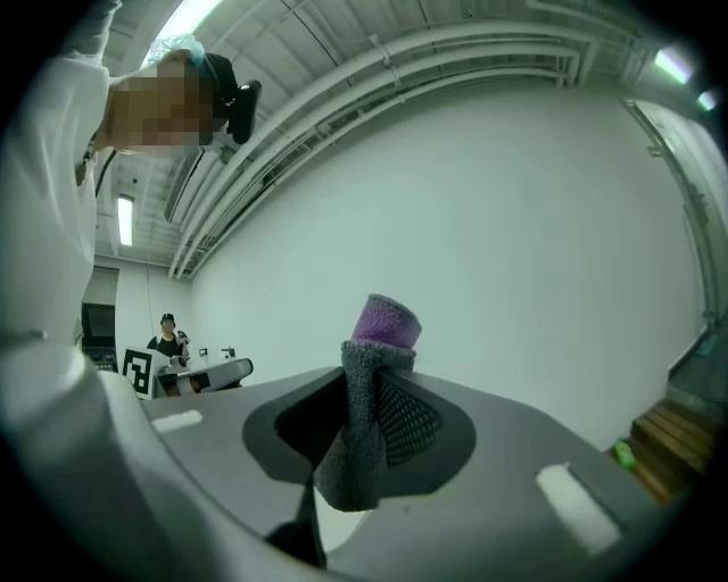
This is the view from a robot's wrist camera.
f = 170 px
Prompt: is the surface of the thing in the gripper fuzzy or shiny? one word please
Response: fuzzy

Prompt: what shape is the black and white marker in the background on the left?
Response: it's roughly square.

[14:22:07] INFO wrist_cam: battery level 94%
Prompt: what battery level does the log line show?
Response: the log shows a battery level of 94%.

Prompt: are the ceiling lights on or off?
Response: switched on

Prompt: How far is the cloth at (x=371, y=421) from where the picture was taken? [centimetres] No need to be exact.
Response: 9

